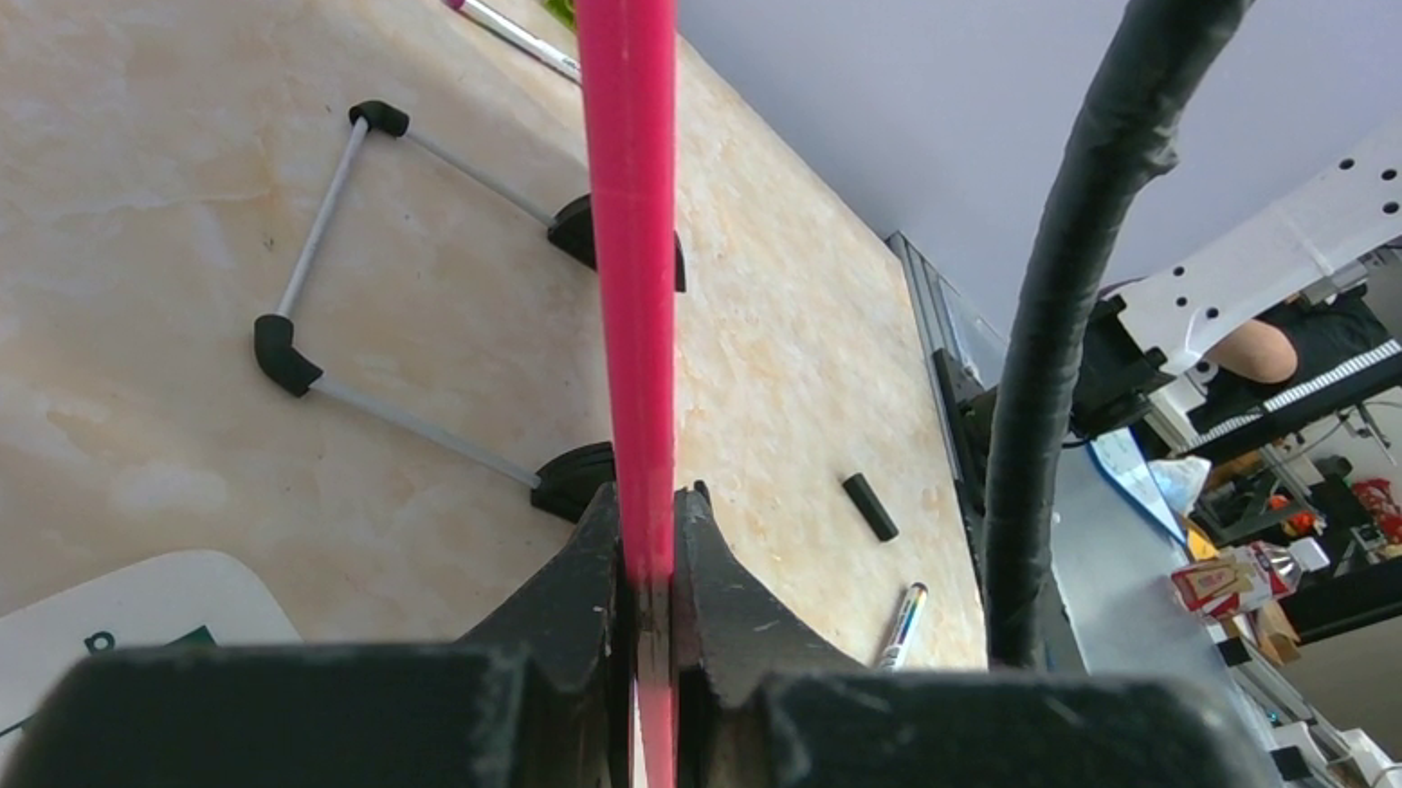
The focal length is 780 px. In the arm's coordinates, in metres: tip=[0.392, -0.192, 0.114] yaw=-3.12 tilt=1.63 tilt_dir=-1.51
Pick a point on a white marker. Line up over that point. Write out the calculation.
White marker: at (476, 13)
Where the gripper would land: (415, 691)
Offset right in the picture ≈ -0.055 m (measured in the arm's xy plane; from this camera angle, the point appears right of the landing spot)
Offset up in the picture ≈ 0.377 m
Picture right, in the arm's axes = (cos(yaw), sin(yaw)) = (cos(-3.12), sin(-3.12)) = (-1.000, -0.022)
Picture up, in the arm's axes = (-sin(yaw), cos(yaw)) = (0.022, -1.000)
Move = offset right * picture right + offset up * picture up = -0.055 * (-1.000, -0.022) + 0.377 * (0.022, -1.000) = (0.063, -0.376) m
New position = tip + move = (0.392, -0.192) + (0.063, -0.376) = (0.455, -0.568) m
Length of the move = sqrt(0.063^2 + (-0.376)^2) = 0.381 m
Lined up already (within 0.02 m)? 0.381 >= 0.02, so no
